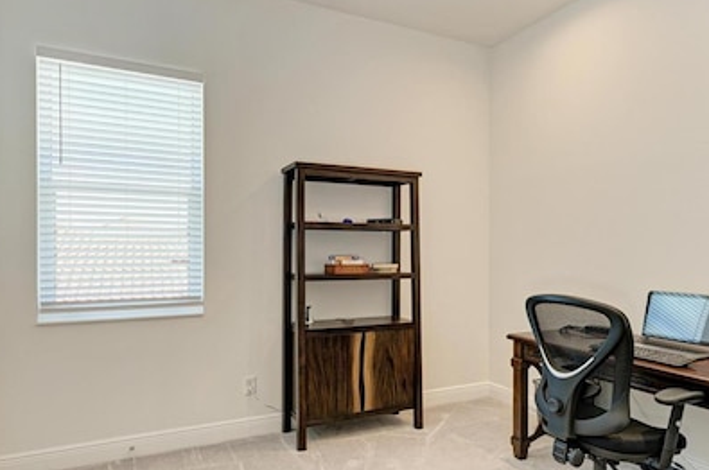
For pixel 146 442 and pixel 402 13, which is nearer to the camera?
pixel 146 442

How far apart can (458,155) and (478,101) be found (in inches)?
20.5

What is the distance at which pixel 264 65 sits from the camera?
3473mm

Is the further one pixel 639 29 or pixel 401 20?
pixel 401 20

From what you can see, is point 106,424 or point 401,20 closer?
point 106,424

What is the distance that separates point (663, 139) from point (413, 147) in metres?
1.71

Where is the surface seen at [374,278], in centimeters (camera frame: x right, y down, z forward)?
(14, 32, 353)

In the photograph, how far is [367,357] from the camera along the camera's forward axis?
3374 mm

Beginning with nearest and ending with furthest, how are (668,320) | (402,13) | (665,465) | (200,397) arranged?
(665,465), (668,320), (200,397), (402,13)

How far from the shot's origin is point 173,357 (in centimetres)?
313

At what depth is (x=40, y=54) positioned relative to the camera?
284 cm

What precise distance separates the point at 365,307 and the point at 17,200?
235 cm

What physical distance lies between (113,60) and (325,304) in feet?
6.89

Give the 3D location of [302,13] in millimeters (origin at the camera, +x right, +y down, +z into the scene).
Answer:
(-377, -1592, 3618)

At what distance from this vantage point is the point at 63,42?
2902 millimetres

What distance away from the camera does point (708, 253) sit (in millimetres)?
2767

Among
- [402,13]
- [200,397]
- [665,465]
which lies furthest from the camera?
[402,13]

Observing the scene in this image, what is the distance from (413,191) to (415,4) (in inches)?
53.2

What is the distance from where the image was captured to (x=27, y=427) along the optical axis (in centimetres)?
275

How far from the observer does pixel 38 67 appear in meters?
2.86

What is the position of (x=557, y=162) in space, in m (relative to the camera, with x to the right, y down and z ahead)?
(1.50, -0.53, 3.70)

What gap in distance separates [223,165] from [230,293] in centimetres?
86

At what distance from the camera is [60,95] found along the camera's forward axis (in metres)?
2.92
